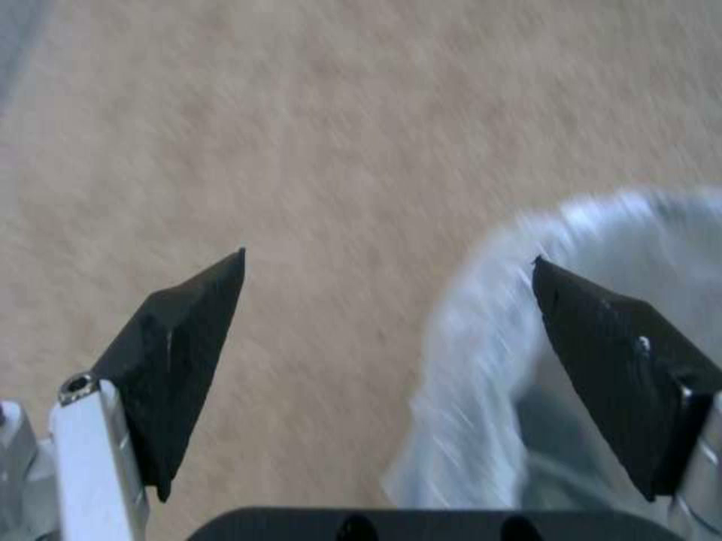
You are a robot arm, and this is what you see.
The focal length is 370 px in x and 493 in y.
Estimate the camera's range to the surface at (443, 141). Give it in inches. The camera is 19.0 in from the surface at (443, 141).
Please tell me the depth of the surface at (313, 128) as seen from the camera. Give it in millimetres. 494 mm, roughly.
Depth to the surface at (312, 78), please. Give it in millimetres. Somewhere near 520 mm.
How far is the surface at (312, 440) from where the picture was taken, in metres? Close to 0.377 m.
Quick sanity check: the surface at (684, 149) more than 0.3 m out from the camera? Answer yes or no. yes
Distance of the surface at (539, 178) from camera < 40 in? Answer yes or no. yes
